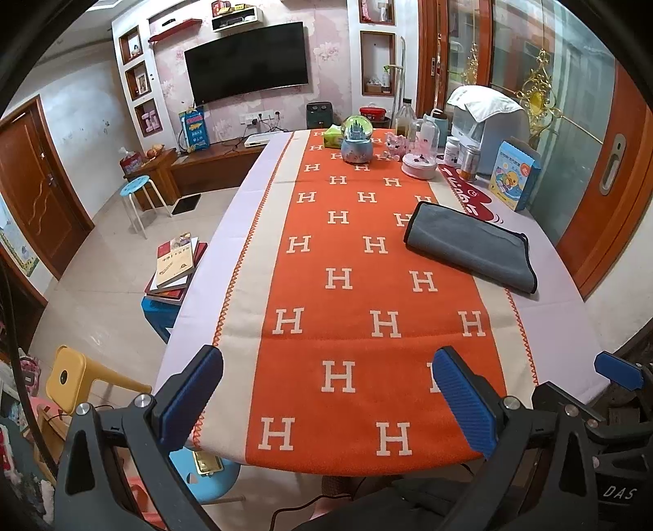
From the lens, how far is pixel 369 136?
0.685 metres

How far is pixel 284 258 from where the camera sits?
479 millimetres

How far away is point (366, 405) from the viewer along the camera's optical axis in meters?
0.298

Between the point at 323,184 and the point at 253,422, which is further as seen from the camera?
the point at 323,184

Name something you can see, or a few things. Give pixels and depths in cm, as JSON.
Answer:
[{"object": "folded grey towel", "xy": [469, 247], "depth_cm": 45.4}]

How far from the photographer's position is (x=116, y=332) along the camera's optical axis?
1.235m

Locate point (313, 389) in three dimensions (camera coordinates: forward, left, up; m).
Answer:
(0.318, 0.016, -0.152)

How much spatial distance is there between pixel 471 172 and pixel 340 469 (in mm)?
809

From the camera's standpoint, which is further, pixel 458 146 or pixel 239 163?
pixel 239 163

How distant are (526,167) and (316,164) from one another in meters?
0.634

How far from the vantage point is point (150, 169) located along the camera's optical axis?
71.37 inches

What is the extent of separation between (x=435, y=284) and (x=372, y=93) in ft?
6.843

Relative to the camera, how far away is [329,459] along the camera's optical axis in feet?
0.833

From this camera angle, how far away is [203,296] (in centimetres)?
43.3

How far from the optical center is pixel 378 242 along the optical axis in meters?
0.494

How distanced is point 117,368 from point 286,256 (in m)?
1.473

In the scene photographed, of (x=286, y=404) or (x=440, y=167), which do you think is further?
(x=440, y=167)

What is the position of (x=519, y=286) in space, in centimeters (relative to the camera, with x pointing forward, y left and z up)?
(38.2, -37.9, -1.8)
